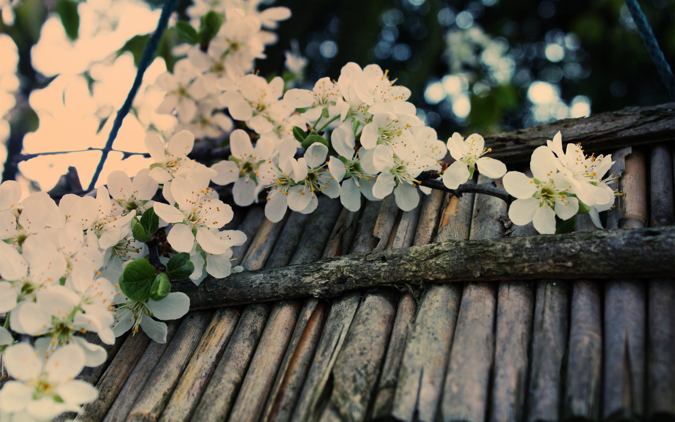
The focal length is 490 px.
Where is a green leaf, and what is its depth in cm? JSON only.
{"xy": [138, 279], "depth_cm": 28.9}
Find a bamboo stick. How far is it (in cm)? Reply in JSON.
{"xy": [627, 306], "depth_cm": 25.5}
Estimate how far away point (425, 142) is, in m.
0.35
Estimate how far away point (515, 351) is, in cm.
25.8
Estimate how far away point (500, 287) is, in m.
0.29
